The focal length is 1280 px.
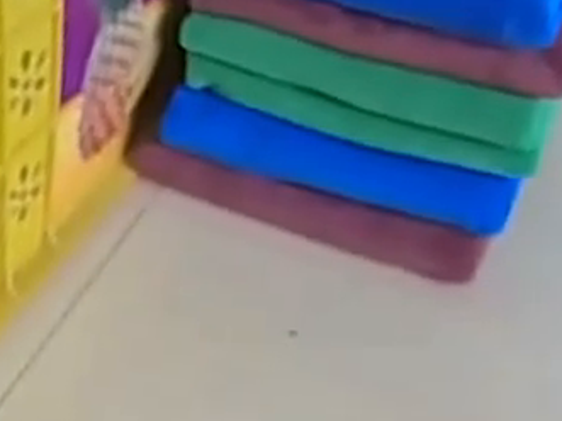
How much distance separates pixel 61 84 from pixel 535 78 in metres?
0.20

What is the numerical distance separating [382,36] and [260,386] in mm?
161

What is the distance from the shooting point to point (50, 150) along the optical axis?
55.5 centimetres

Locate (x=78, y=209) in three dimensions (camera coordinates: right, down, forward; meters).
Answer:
(-0.097, 0.000, 0.615)

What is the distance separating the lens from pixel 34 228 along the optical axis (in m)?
0.57

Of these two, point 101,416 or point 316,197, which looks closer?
point 101,416

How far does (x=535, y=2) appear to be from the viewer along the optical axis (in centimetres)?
52.0

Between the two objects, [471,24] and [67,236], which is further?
[67,236]

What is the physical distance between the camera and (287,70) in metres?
0.58

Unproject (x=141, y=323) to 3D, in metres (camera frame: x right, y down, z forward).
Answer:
(-0.061, 0.050, 0.566)

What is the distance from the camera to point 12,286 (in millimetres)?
564

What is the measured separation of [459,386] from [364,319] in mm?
52

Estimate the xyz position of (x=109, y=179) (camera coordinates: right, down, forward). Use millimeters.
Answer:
(-86, -16, 637)

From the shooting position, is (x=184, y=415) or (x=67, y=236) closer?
(x=184, y=415)

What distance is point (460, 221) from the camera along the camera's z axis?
589 millimetres

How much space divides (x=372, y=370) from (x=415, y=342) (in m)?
0.02

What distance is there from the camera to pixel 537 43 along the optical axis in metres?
0.53

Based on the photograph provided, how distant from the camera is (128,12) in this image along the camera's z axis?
57.5 centimetres

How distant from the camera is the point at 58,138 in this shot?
56.1 cm

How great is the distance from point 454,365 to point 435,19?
0.493 ft

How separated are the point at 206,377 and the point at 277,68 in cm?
14.4
